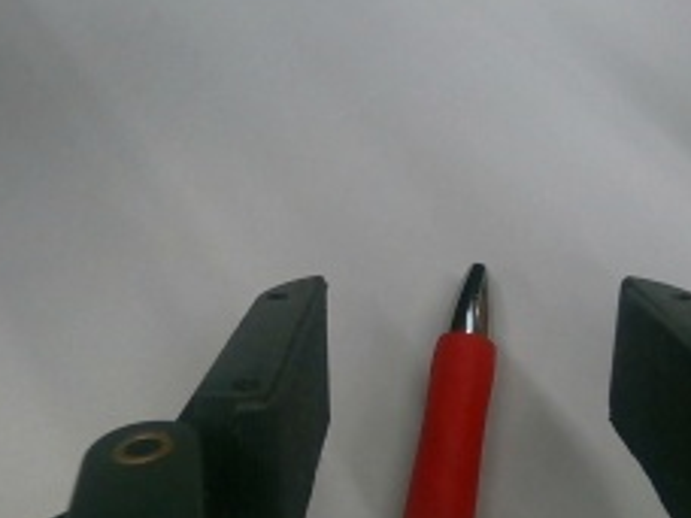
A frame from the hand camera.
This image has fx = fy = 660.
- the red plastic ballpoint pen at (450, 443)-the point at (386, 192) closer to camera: The red plastic ballpoint pen at (450, 443)
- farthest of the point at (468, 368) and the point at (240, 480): The point at (468, 368)
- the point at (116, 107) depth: 16 cm
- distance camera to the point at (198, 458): 6 cm
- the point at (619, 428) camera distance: 10 cm
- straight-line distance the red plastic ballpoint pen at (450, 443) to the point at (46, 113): 12 cm
